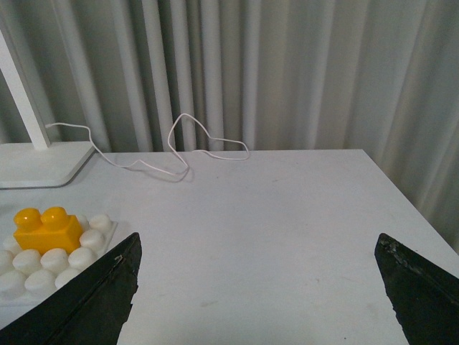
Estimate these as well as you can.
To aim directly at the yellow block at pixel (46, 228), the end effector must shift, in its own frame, down.
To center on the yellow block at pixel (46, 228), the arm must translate left.
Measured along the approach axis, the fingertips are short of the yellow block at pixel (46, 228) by 0.173 m.
